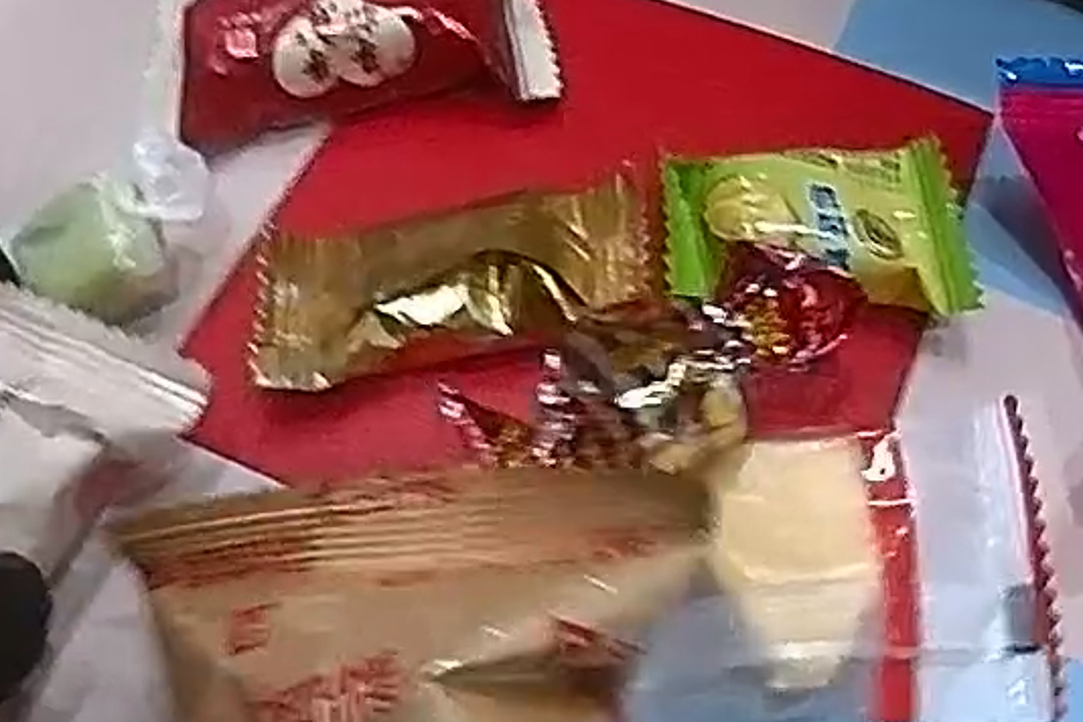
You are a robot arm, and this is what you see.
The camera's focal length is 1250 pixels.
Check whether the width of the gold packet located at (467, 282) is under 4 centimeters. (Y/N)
Y

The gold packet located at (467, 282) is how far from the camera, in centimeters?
16.3 centimeters

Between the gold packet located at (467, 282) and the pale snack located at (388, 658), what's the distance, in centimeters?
6.6 centimeters

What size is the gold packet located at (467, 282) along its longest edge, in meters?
0.053 meters

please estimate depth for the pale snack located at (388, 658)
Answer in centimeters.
11.2 centimeters

